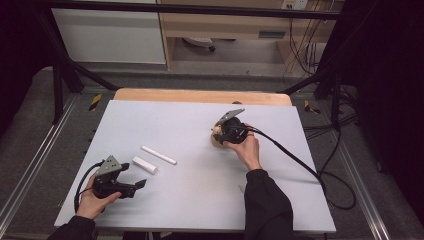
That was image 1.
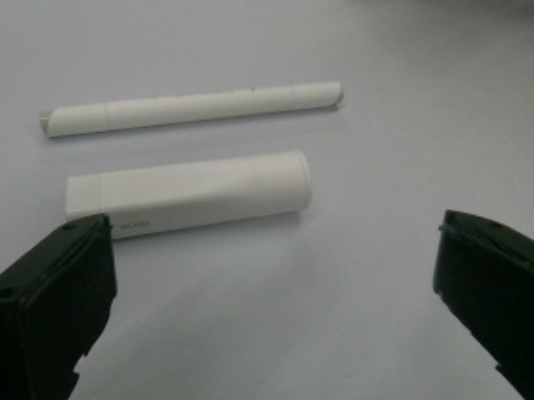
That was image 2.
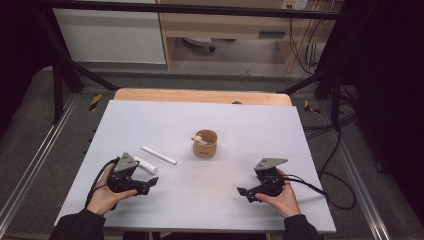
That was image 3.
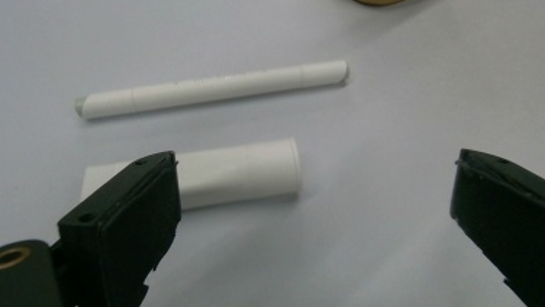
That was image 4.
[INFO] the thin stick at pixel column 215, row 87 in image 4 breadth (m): 0.012
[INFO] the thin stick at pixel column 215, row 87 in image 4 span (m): 0.145
